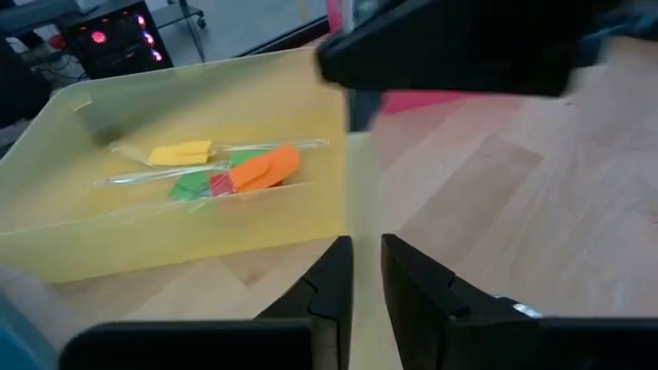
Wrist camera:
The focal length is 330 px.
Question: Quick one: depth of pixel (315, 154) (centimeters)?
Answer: 31.9 cm or so.

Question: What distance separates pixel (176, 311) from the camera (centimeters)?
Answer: Roughly 22.0 cm from the viewpoint.

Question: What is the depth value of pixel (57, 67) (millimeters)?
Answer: Maybe 2063 mm.

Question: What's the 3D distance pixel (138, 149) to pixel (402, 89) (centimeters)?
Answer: 32.0 cm

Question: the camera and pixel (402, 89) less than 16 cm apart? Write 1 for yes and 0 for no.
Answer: 1

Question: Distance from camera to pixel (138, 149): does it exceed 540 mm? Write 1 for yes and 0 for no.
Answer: 0

